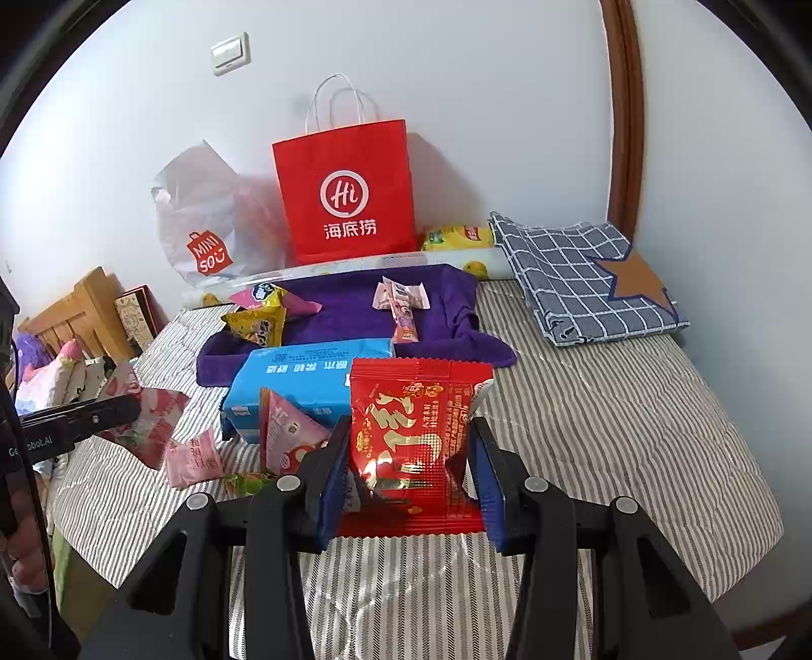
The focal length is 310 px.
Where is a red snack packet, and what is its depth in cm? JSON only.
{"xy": [410, 406], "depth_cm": 10.6}
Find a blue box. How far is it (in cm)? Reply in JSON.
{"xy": [311, 374], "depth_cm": 26.0}
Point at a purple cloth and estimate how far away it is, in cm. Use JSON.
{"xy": [334, 322], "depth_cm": 43.2}
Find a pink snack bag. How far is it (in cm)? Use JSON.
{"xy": [193, 461], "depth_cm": 22.6}
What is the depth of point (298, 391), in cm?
24.8
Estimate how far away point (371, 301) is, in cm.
46.4
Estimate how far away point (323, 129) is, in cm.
48.4
